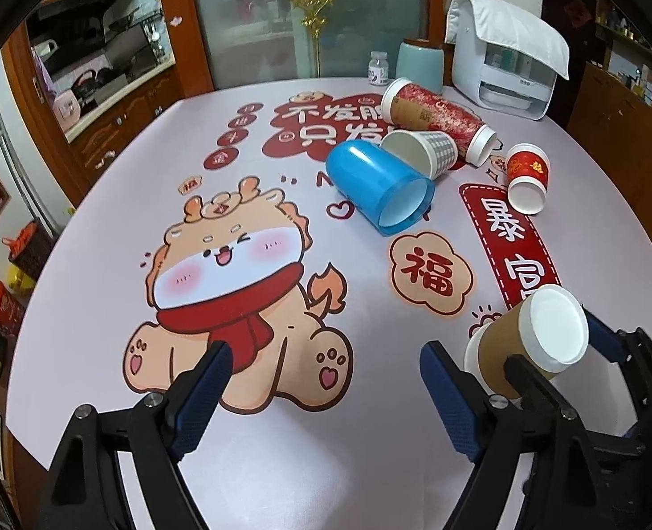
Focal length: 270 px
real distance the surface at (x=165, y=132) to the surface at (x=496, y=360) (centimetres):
69
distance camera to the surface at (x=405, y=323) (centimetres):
22
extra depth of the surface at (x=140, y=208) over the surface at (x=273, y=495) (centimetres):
19
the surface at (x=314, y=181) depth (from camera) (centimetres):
33
